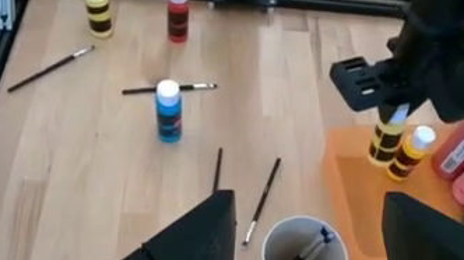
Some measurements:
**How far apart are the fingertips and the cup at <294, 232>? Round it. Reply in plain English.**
The cup at <294, 232> sits 0.38 meters from the gripper's fingertips.

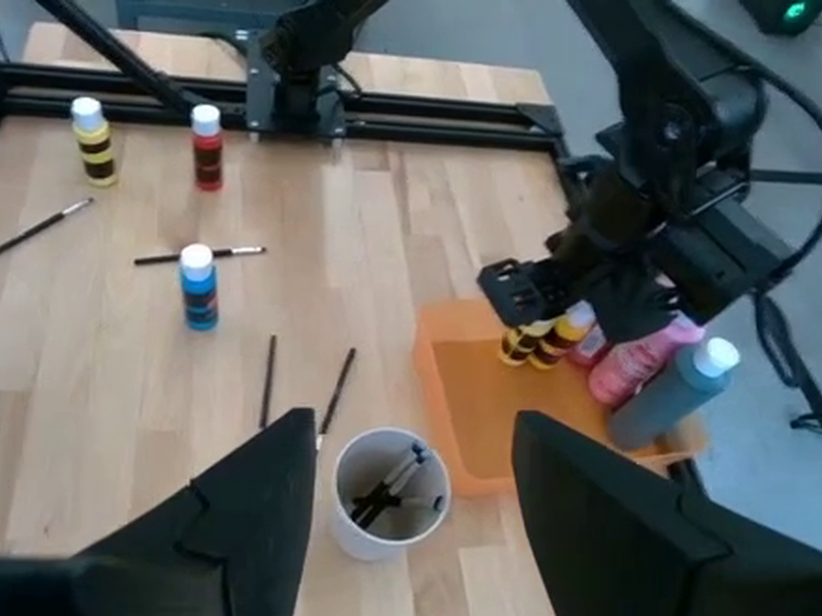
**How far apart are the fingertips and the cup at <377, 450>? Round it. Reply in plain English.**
The cup at <377, 450> sits 0.37 meters from the gripper's fingertips.

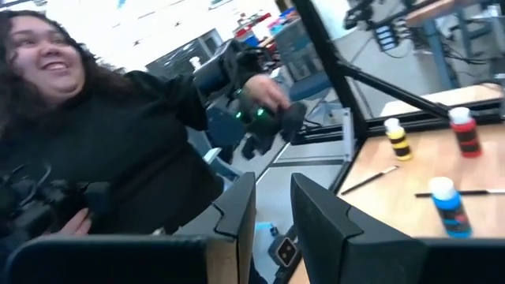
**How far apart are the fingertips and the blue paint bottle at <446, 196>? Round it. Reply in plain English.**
The blue paint bottle at <446, 196> sits 0.37 meters from the gripper's fingertips.

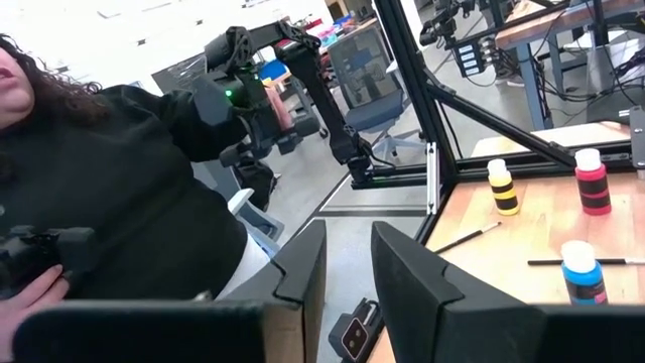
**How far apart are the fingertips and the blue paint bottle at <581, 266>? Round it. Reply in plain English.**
The blue paint bottle at <581, 266> sits 0.36 meters from the gripper's fingertips.

